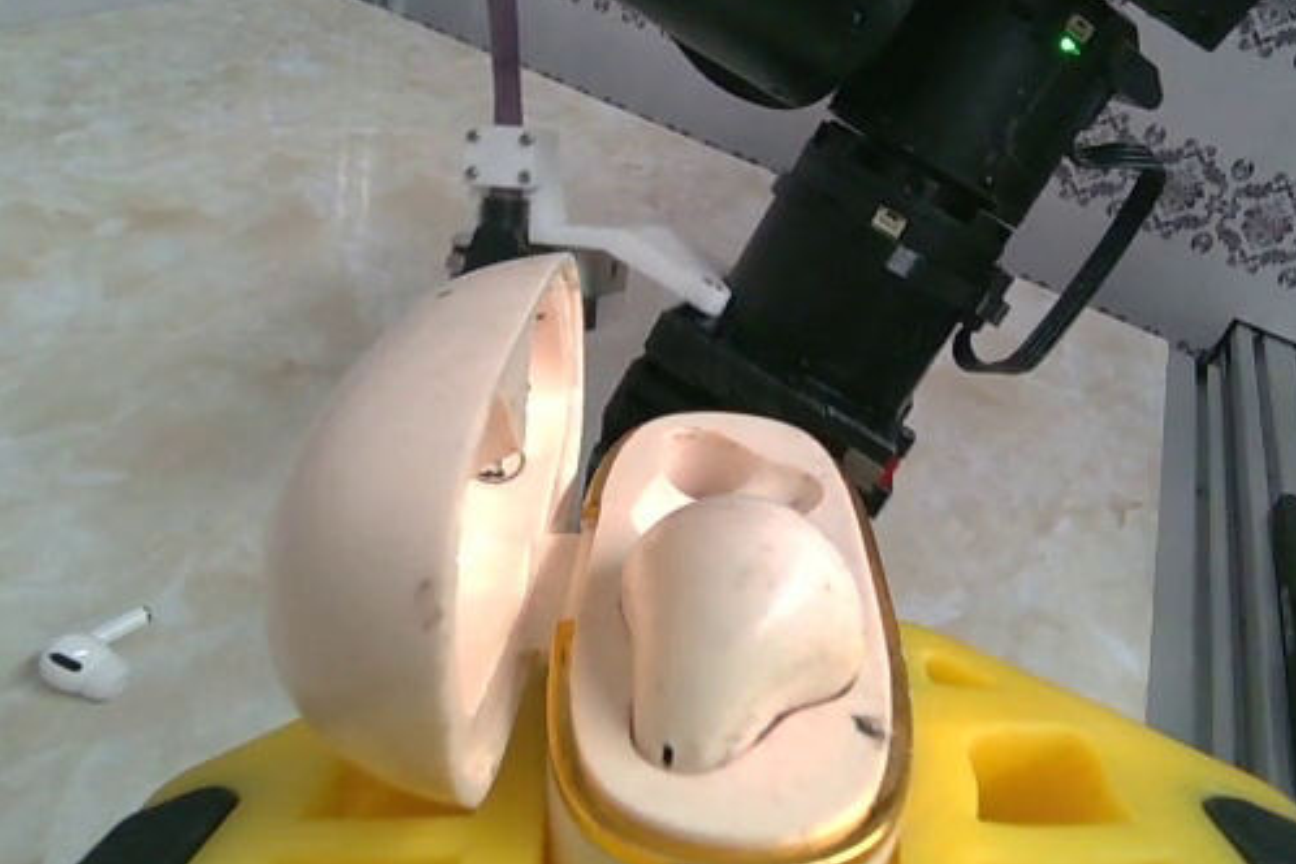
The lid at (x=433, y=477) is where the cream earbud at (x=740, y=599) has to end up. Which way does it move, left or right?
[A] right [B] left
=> B
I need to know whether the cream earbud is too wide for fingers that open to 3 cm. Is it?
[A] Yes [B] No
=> B
